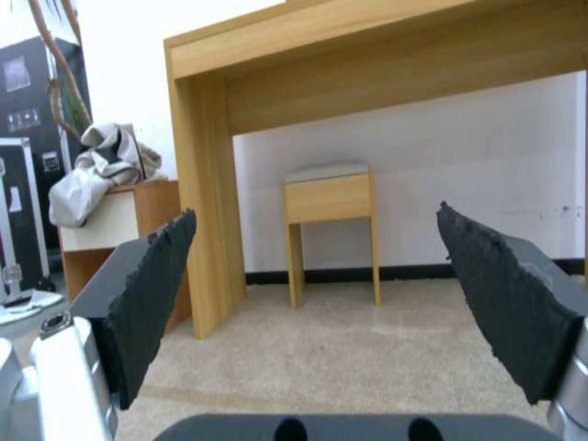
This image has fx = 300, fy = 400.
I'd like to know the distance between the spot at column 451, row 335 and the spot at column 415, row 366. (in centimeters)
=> My estimate is 18.1 centimeters.
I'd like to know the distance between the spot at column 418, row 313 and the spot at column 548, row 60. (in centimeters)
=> My estimate is 78.1 centimeters.
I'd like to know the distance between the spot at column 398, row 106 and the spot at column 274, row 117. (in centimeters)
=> My estimate is 52.4 centimeters.
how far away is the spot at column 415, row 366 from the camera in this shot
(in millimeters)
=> The depth is 770 millimeters.
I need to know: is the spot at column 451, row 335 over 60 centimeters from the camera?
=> Yes
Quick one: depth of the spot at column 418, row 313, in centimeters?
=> It's roughly 101.1 centimeters from the lens.
